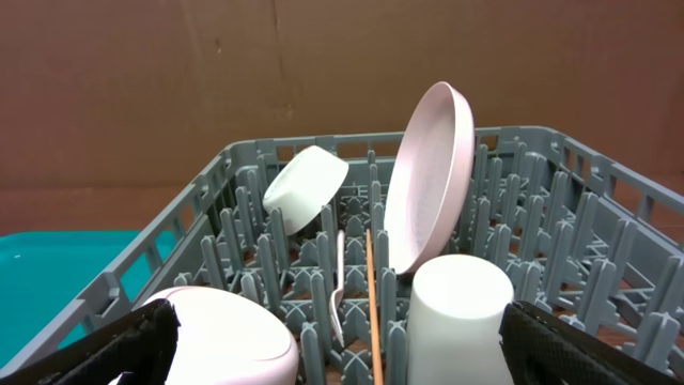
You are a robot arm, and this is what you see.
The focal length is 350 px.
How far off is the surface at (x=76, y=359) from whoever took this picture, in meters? ~0.061 m
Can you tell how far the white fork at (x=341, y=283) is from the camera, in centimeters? ~33.7 cm
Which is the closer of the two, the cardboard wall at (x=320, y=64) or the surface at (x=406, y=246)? the surface at (x=406, y=246)
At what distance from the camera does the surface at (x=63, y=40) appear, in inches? ~22.7 in
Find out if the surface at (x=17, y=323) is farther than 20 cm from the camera yes
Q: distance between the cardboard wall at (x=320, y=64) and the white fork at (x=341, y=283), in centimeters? ~36.4 cm
